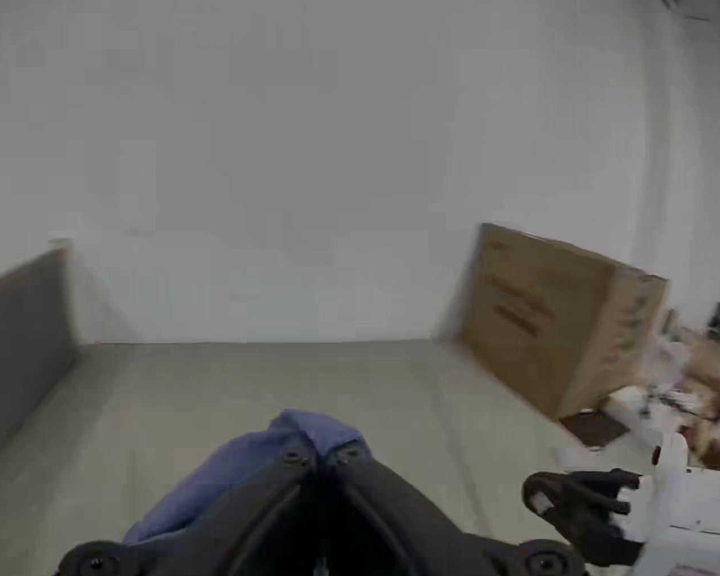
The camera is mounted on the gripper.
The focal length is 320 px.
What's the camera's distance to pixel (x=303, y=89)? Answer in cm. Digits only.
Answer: 87.0
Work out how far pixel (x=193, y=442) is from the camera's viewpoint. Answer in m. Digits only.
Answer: 0.601
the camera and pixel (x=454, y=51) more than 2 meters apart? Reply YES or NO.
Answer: NO
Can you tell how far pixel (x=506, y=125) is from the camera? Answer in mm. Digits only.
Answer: 1114
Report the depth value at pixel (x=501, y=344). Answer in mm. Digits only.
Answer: 1105
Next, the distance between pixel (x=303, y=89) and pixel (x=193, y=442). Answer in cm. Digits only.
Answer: 102.3
